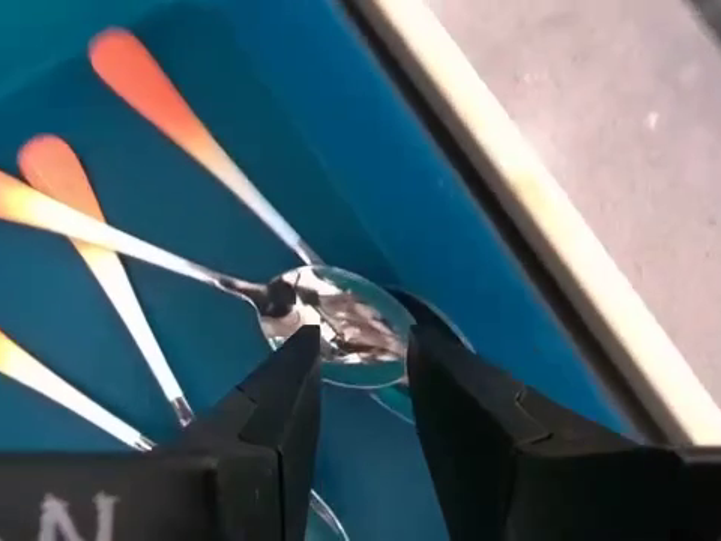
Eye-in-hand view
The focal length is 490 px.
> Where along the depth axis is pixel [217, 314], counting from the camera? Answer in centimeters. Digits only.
16.1
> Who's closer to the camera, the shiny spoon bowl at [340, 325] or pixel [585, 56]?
shiny spoon bowl at [340, 325]
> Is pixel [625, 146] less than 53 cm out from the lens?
no
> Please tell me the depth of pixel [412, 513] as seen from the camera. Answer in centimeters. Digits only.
16.4
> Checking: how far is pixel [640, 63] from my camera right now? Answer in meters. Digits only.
1.128
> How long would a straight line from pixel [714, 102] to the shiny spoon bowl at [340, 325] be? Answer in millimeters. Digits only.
1338
